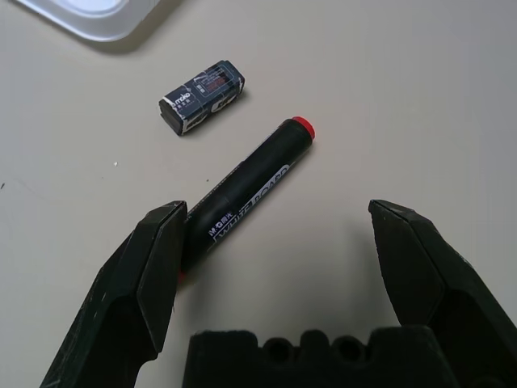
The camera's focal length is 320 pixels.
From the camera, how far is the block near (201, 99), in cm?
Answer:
roughly 15.4 cm
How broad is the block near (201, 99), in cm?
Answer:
roughly 1.9 cm
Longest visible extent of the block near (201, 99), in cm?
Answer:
roughly 4.5 cm
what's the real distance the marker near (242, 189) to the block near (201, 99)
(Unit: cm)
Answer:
roughly 4.9 cm
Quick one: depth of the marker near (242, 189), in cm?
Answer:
roughly 14.3 cm
